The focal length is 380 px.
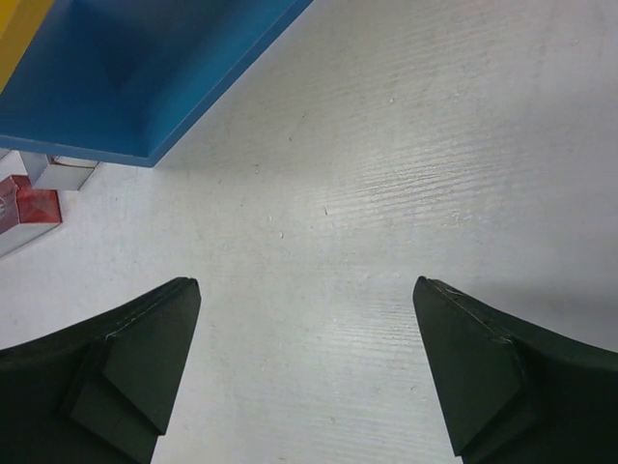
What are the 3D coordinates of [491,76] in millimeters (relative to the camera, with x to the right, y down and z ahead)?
(100, -83, 204)

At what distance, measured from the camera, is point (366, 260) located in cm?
24.2

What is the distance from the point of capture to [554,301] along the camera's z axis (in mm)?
193

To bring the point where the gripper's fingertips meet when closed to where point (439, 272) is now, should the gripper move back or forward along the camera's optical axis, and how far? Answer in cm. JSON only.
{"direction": "forward", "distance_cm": 7.1}

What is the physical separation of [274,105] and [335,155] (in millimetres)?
62

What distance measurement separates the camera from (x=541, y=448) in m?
0.070

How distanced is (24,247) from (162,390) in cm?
45.2

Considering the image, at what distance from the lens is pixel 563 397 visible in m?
0.064

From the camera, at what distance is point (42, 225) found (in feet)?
1.320

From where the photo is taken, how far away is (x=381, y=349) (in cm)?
23.9

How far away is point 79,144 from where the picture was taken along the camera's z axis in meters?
0.274

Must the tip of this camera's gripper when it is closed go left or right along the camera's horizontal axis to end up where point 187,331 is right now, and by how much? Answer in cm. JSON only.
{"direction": "left", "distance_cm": 4.1}

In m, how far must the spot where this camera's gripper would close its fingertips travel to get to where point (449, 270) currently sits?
0.109

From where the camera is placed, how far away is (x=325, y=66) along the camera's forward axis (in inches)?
9.93

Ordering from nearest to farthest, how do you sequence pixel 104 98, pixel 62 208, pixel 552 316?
pixel 552 316
pixel 104 98
pixel 62 208

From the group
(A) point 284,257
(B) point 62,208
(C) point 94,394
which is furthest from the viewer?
(B) point 62,208

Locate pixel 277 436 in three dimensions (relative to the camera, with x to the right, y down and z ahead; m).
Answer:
(-0.022, 0.153, 0.280)

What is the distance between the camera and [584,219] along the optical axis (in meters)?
0.185

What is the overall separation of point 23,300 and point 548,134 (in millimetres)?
558

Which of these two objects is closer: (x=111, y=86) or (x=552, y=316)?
(x=552, y=316)

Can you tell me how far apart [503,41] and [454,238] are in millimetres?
108

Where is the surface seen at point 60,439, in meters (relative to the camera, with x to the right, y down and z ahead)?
(-0.046, 0.039, 0.070)

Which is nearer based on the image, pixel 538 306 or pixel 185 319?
pixel 185 319

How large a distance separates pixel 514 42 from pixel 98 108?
0.305 metres

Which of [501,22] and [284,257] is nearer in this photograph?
[501,22]

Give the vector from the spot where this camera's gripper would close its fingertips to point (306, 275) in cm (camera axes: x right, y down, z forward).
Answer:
(0.3, 1.2, 11.5)

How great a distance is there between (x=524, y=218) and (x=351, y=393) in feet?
0.497
